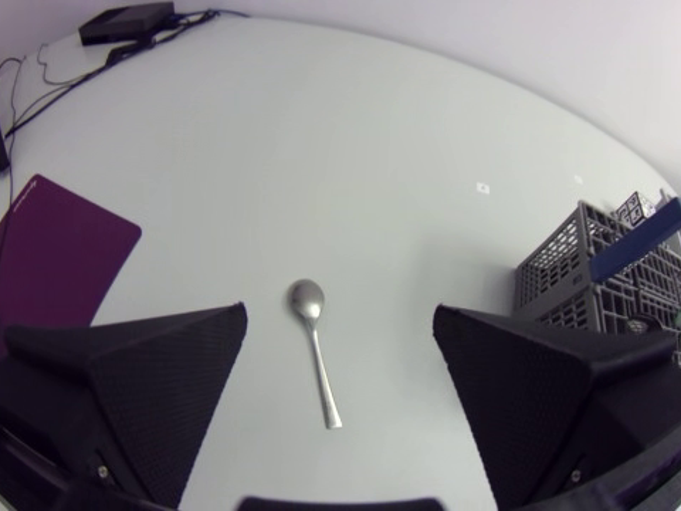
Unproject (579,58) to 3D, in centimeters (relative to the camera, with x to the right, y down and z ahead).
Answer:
(52.2, -41.1, 45.1)

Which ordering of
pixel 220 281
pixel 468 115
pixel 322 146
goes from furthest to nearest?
pixel 468 115 → pixel 322 146 → pixel 220 281

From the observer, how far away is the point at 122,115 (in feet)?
1.181

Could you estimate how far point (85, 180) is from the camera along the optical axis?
300mm

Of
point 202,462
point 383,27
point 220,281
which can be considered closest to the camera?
point 202,462

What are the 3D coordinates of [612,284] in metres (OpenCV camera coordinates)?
(0.202, 0.026, 0.176)

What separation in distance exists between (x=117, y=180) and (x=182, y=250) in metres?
0.143

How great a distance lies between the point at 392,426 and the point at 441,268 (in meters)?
0.158

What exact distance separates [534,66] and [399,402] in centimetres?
69.9

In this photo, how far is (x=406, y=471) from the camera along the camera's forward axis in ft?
0.701

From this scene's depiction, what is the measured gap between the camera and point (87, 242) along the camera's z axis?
0.865 feet

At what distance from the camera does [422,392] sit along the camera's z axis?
0.248 meters

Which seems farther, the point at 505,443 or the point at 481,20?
the point at 481,20

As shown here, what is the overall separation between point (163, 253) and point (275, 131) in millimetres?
201

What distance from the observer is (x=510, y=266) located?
1.054ft

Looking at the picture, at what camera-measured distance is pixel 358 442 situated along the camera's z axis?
0.733 ft

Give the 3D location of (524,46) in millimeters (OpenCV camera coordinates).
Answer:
(387, -428, 484)

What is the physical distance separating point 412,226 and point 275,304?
0.159 meters

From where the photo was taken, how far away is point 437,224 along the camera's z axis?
0.333 metres

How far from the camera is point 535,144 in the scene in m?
0.448

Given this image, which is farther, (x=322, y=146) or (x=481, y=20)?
(x=481, y=20)

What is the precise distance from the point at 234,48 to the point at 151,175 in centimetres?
32.2

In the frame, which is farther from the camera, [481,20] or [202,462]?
[481,20]
